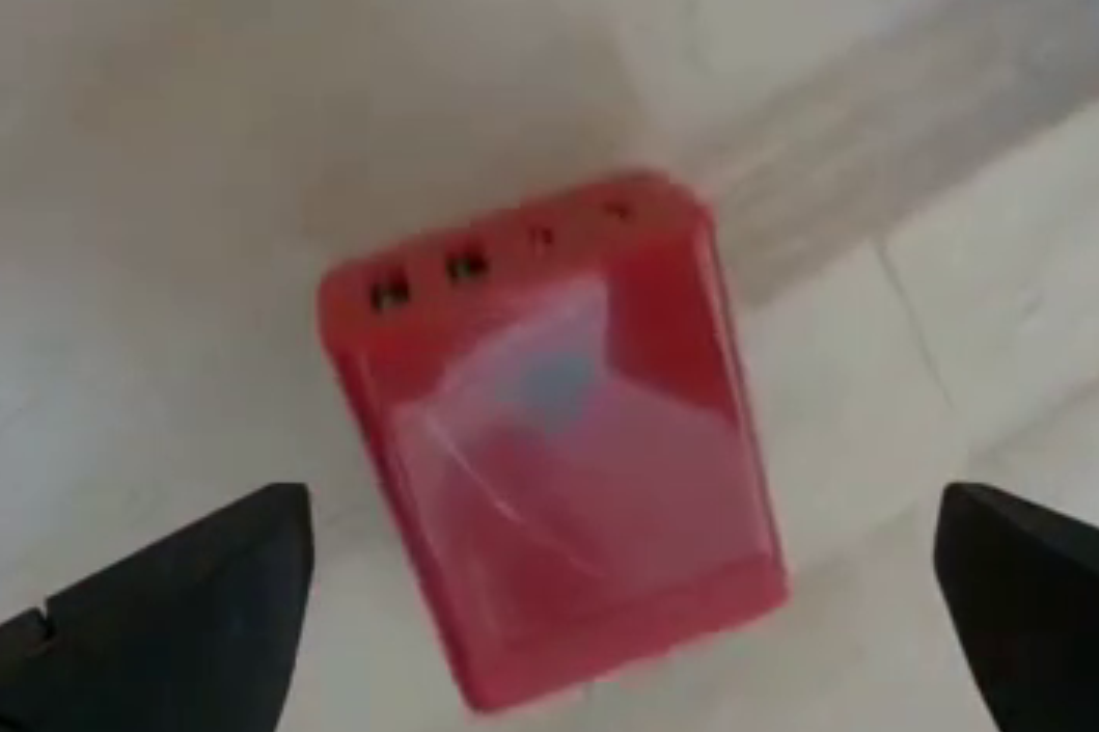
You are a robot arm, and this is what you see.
How wide does the red charger block measure, in cm?
4.1 centimetres.
Estimate the distance between the camera and the red charger block. (in cm)
10.6 centimetres.
